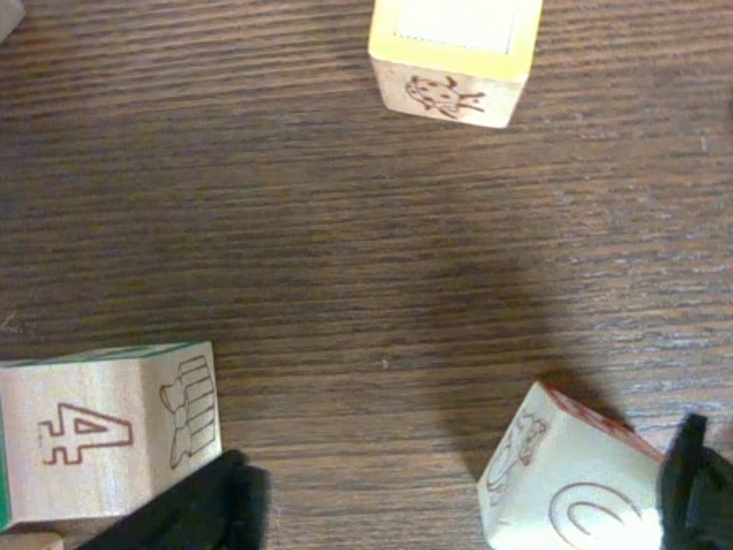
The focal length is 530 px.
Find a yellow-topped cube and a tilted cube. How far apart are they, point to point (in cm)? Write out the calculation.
Yellow-topped cube: at (455, 50), depth ≈ 10.1 cm
Tilted cube: at (570, 492), depth ≈ 10.3 cm
Difference in the image plane ≈ 8.9 cm
Depth difference = 10.3 - 10.1 = 0.2 cm
Total distance = √(difference in the image plane² + depth difference²) = √(8.9² + 0.2²) = 8.9 cm
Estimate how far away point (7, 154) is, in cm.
13.1
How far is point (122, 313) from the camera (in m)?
0.132
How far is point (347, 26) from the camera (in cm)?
13.1
